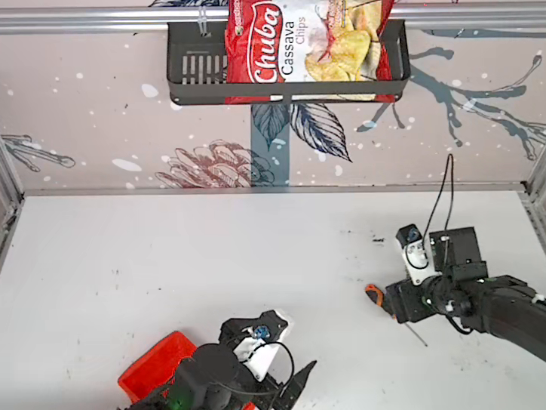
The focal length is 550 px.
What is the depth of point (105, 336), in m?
1.002
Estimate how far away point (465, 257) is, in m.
0.761
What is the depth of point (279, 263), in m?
1.098
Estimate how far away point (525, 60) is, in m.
1.037
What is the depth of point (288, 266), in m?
1.091
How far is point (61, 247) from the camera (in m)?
1.143
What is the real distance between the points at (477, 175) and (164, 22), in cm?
77.5
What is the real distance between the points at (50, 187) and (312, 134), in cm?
60.9
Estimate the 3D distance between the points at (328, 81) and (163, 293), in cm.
49.7
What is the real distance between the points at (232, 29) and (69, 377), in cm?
65.1
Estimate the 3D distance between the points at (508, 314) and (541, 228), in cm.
66.8
